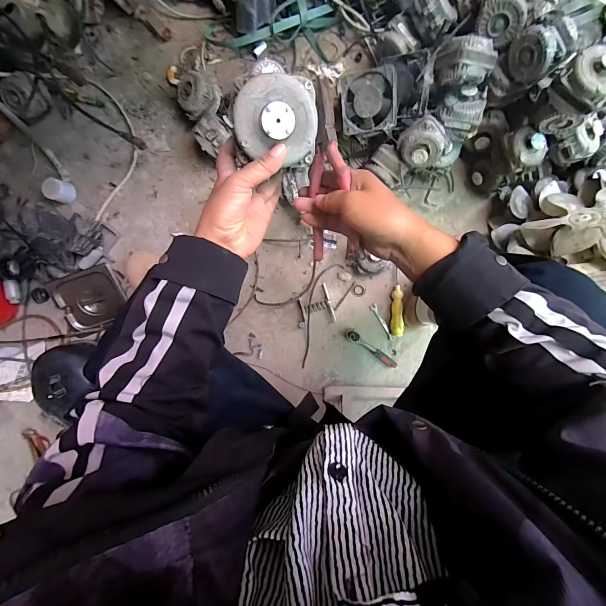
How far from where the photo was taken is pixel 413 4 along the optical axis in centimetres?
59.6

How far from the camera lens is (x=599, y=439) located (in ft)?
0.708

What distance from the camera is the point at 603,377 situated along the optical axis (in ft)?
0.830

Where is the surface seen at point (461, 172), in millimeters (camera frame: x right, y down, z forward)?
(370, -305, 740)

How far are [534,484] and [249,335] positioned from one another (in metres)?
0.684

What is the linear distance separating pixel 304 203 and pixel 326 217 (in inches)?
1.24

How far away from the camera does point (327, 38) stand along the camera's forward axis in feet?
2.369

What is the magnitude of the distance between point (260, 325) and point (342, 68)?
2.074 ft

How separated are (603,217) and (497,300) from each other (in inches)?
19.70

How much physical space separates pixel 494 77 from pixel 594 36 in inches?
11.51

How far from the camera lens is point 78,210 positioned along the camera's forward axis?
2.521 feet

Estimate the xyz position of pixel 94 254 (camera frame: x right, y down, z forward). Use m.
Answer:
(-0.499, -0.117, 0.763)

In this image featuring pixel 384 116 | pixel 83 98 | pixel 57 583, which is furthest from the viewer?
pixel 83 98

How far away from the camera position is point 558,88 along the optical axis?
0.505 metres

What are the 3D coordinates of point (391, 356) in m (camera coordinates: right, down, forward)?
(0.223, 0.132, 0.808)

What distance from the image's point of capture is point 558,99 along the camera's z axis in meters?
0.517

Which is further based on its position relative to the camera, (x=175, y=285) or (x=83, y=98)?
(x=83, y=98)

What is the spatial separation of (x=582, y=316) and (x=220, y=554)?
32.3cm

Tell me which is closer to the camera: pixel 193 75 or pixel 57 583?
pixel 57 583

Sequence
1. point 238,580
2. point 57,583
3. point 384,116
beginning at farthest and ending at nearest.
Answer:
point 384,116 > point 238,580 > point 57,583

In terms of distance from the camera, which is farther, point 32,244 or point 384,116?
point 32,244

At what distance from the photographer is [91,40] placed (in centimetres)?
70.9

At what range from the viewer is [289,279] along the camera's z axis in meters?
0.790
